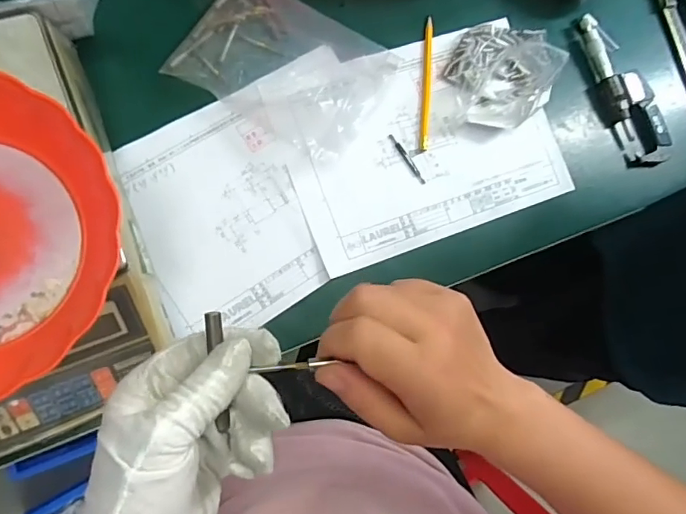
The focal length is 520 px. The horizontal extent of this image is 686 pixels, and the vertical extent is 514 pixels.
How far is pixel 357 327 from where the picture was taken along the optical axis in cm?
24.0

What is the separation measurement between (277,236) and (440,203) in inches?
6.87

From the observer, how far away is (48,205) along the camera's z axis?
36.1cm

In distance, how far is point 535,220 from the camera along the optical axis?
0.572 meters

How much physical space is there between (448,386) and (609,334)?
521 millimetres

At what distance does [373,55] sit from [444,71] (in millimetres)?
86

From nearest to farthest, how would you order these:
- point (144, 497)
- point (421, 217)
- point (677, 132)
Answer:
point (144, 497) < point (421, 217) < point (677, 132)

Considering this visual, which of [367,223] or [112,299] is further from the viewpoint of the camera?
[367,223]

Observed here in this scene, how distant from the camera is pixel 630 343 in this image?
0.620 meters

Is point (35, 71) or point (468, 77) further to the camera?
point (468, 77)

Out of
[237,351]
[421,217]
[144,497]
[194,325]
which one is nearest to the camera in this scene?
[144,497]

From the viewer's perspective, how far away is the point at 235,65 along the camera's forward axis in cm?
51.2

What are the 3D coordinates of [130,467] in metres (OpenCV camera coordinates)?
(-0.086, 0.086, 0.209)

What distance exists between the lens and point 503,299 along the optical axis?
47.65 inches

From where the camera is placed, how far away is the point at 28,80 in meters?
0.370

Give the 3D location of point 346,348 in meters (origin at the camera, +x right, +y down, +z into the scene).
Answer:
(0.001, 0.043, 0.244)

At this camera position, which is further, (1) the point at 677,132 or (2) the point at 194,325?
(1) the point at 677,132

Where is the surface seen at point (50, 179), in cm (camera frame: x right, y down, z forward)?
(-20.7, -5.5, 36.1)

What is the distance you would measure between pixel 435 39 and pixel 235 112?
0.233m

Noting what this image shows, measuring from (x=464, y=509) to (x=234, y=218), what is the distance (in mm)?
318

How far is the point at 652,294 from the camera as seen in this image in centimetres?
56.9

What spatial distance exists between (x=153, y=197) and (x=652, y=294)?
52.7 cm

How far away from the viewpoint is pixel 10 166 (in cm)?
35.6
